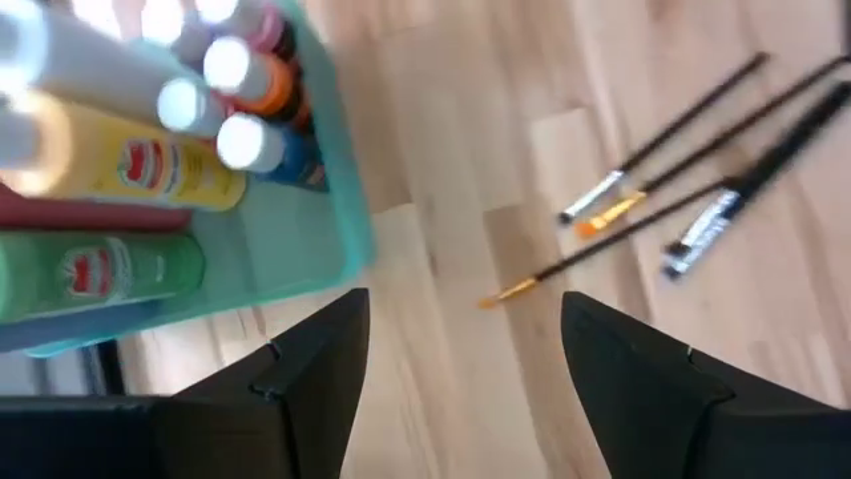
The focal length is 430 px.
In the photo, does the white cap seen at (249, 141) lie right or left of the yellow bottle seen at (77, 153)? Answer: right
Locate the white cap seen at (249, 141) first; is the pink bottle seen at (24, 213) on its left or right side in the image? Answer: left
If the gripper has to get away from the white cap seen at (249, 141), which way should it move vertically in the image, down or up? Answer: down
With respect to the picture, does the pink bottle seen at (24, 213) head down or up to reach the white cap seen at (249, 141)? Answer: up
